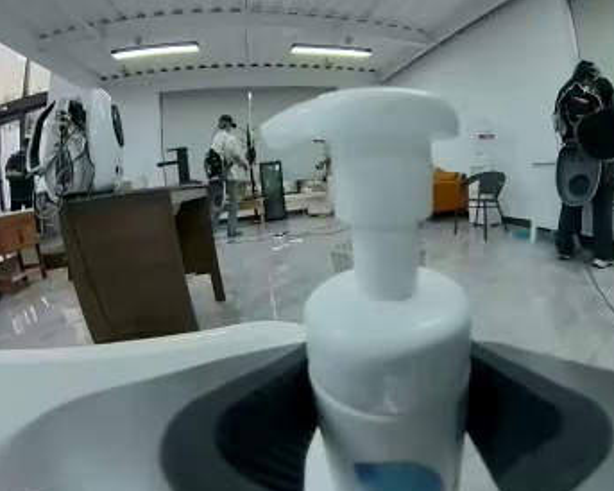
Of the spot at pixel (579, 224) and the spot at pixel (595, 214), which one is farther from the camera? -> The spot at pixel (579, 224)
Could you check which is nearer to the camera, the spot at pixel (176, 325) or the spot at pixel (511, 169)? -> The spot at pixel (176, 325)
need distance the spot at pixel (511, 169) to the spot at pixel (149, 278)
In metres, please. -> 3.39 m
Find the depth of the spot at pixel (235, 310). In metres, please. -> 1.68 m
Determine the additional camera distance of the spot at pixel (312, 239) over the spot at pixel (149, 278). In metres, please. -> 2.21 m
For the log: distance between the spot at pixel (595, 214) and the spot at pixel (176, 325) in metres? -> 2.47 m
